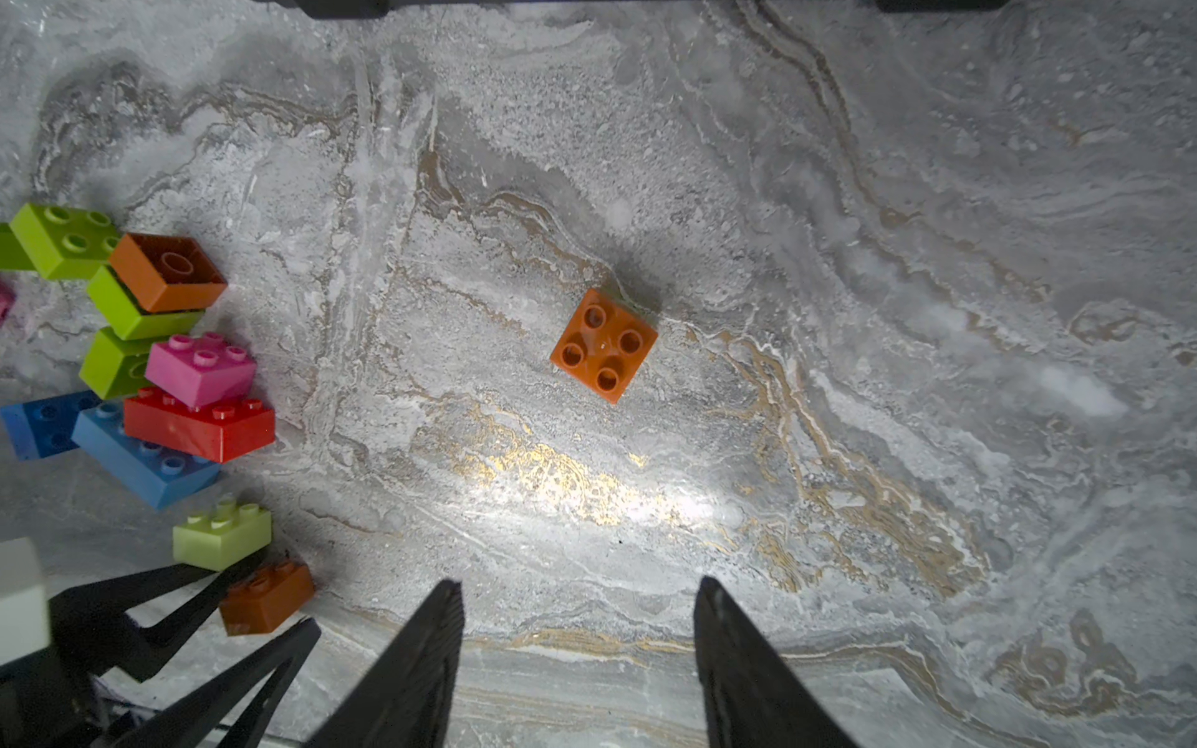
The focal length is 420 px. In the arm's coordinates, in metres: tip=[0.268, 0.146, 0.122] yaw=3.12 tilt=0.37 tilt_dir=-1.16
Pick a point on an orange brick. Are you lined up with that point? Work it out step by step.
Orange brick: pixel (605, 344)
Going straight down, the gripper lands at: (620, 444)
Offset right in the image ≈ -0.004 m
Offset up in the image ≈ 0.049 m
Image right, in the arm's axes = (cos(yaw), sin(yaw)) = (cos(3.12), sin(3.12)) = (-1.000, 0.022)
Image up, in the arm's axes = (-sin(yaw), cos(yaw)) = (-0.022, -1.000)
Move = offset right * image right + offset up * image up = -0.004 * (-1.000, 0.022) + 0.049 * (-0.022, -1.000) = (0.003, -0.049) m
Target = tip + move = (0.268, 0.146) + (0.003, -0.049) = (0.271, 0.097) m
Distance to move = sqrt(0.003^2 + (-0.049)^2) = 0.049 m
Lined up (within 0.02 m)? 0.049 >= 0.02, so no
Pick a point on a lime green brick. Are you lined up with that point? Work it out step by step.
Lime green brick: pixel (222, 536)
Going straight down, the gripper lands at: (620, 444)
Offset right in the image ≈ -0.216 m
Offset up in the image ≈ -0.055 m
Image right, in the arm's axes = (cos(yaw), sin(yaw)) = (cos(3.12), sin(3.12)) = (-1.000, 0.022)
Image up, in the arm's axes = (-sin(yaw), cos(yaw)) = (-0.022, -1.000)
Move = offset right * image right + offset up * image up = -0.216 * (-1.000, 0.022) + (-0.055) * (-0.022, -1.000) = (0.217, 0.050) m
Target = tip + move = (0.268, 0.146) + (0.217, 0.050) = (0.485, 0.196) m
Distance to move = sqrt(0.217^2 + 0.050^2) = 0.223 m
Lined up (within 0.02 m)? 0.223 >= 0.02, so no
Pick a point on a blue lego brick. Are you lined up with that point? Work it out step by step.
Blue lego brick: pixel (159, 474)
Going straight down, the gripper lands at: (620, 444)
Offset right in the image ≈ -0.248 m
Offset up in the image ≈ -0.022 m
Image right, in the arm's axes = (cos(yaw), sin(yaw)) = (cos(3.12), sin(3.12)) = (-1.000, 0.022)
Image up, in the arm's axes = (-sin(yaw), cos(yaw)) = (-0.022, -1.000)
Move = offset right * image right + offset up * image up = -0.248 * (-1.000, 0.022) + (-0.022) * (-0.022, -1.000) = (0.248, 0.017) m
Target = tip + move = (0.268, 0.146) + (0.248, 0.017) = (0.516, 0.163) m
Distance to move = sqrt(0.248^2 + 0.017^2) = 0.249 m
Lined up (within 0.02 m)? 0.249 >= 0.02, so no
